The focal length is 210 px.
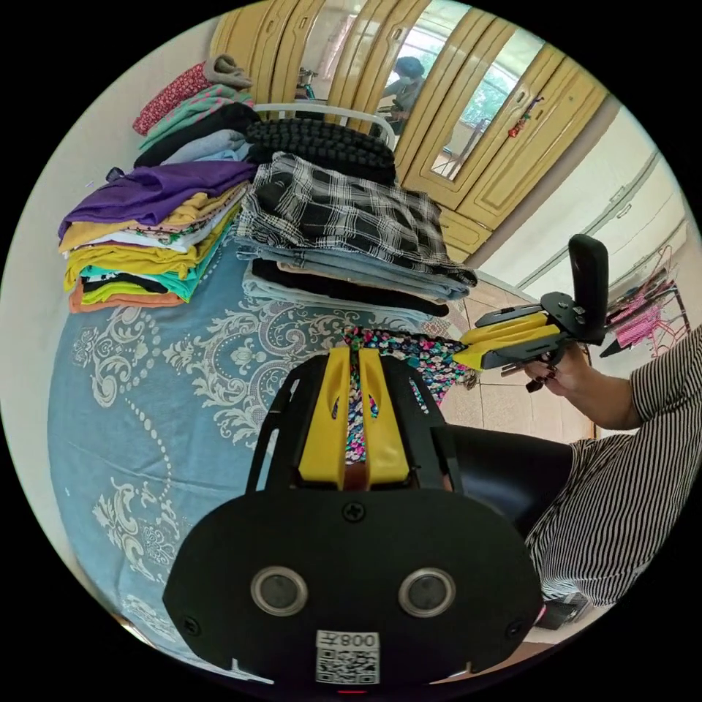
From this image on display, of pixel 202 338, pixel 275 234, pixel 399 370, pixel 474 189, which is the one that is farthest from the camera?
pixel 474 189

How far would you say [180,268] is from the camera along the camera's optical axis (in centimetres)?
22.6

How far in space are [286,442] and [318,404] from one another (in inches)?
0.87

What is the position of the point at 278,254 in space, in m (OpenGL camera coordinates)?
(-0.109, 0.146, -0.262)

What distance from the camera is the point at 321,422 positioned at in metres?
0.079

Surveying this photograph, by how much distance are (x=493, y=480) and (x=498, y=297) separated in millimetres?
1742

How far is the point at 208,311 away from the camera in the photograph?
33.2 cm

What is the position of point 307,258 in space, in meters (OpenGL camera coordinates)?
(-0.067, 0.137, -0.264)

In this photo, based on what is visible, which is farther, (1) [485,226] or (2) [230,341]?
(1) [485,226]

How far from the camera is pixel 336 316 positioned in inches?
15.42

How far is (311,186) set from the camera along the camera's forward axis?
26.0cm

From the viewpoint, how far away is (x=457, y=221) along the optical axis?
3.570ft

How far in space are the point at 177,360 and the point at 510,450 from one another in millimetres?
652

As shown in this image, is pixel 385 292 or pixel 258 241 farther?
pixel 385 292

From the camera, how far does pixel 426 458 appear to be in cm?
6.6

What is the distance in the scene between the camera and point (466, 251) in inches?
52.77

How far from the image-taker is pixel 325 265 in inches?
10.89

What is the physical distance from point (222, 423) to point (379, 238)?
0.368 m

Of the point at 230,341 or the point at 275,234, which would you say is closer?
the point at 275,234

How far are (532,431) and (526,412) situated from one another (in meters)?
0.178

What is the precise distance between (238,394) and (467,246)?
1692mm

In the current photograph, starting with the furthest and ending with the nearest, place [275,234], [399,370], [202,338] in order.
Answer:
1. [202,338]
2. [275,234]
3. [399,370]

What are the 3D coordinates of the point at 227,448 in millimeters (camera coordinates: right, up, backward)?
(-207, -146, -275)
